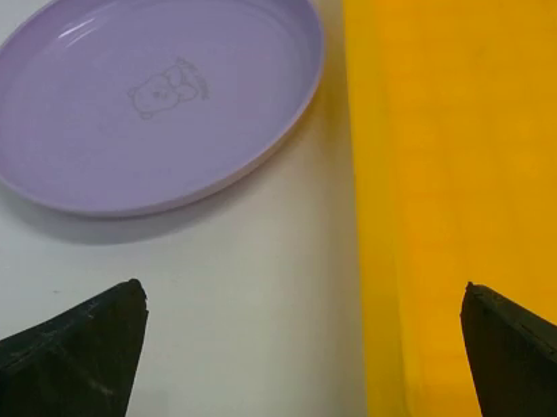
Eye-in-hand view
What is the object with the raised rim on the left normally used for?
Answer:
Serving or holding food
Find which of pixel x=57, y=374 and the lilac plate near x=149, y=85 lies farther from the camera. Use a full sentence.
Answer:
Depth comparison of pixel x=57, y=374 and the lilac plate near x=149, y=85: the farther is the lilac plate near x=149, y=85.
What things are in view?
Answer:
A purple plate, a yellow-orange gridded item, a white surface and two black gripper fingers
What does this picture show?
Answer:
An oval plate with a small cartoon animal drawing sits on a white surface beside a bright yellow-orange object, with two dark gripper fingers at the lower edges.
